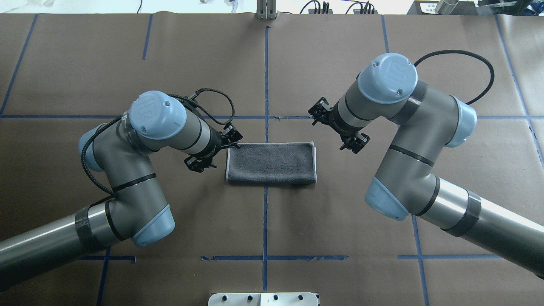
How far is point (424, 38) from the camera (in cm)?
100.9
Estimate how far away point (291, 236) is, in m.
0.78
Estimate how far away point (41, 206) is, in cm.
79.3
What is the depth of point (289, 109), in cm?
90.9
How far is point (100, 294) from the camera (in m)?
0.72
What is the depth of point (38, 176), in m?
0.82
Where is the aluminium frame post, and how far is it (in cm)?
(266, 9), 99.2 cm
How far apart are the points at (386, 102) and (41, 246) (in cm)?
58.2
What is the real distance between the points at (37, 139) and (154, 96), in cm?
63.8
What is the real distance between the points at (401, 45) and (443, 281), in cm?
72.3
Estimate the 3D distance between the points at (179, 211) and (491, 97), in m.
1.00
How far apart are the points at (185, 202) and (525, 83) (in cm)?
110.6
